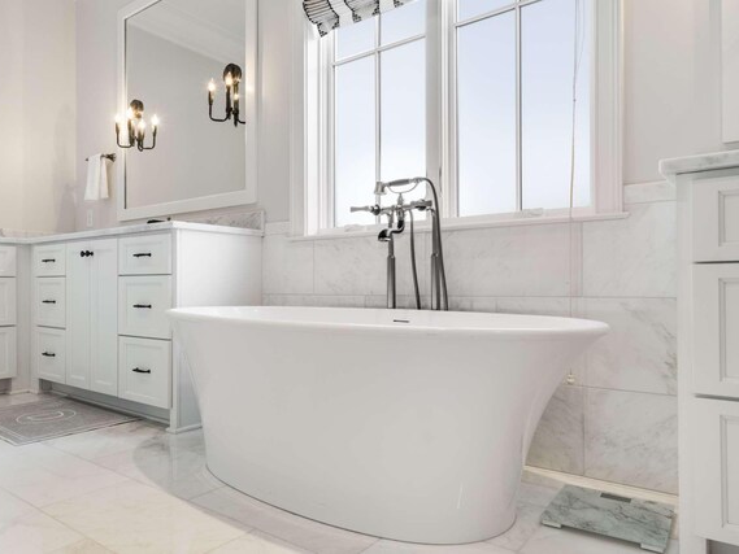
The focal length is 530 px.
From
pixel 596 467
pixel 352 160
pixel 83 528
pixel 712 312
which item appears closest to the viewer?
pixel 712 312

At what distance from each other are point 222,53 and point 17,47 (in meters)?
1.71

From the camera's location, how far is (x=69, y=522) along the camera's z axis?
1.45 metres

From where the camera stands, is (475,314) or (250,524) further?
(475,314)

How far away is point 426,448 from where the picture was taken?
1.32 meters

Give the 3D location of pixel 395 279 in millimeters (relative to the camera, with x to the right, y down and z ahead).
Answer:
(109, 11, 2244)

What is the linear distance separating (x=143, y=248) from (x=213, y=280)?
36 cm

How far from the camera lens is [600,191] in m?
1.80

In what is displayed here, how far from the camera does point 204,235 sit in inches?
96.6

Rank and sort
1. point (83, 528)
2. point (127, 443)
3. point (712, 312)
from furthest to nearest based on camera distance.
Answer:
point (127, 443), point (83, 528), point (712, 312)

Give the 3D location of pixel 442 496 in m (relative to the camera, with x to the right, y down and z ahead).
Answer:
(0.18, 0.56, 1.34)

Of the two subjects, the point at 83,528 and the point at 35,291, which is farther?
the point at 35,291

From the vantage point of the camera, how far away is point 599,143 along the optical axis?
1800 millimetres

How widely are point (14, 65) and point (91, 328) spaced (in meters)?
2.13

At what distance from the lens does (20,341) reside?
10.4ft

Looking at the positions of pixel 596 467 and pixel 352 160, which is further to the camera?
pixel 352 160

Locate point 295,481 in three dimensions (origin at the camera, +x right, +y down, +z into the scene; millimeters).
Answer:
(-215, 594, 1525)

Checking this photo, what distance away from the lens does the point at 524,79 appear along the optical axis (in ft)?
7.19

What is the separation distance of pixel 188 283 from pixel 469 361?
5.11 feet

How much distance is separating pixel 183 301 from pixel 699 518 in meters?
2.00

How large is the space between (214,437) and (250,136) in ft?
5.48

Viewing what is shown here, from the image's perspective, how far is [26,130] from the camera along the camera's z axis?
3.61m

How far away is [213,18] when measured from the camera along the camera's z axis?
9.91 ft
